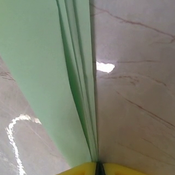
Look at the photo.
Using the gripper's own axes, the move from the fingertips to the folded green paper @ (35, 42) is 0.9 inches left, 2.2 inches up and 0.2 inches forward.
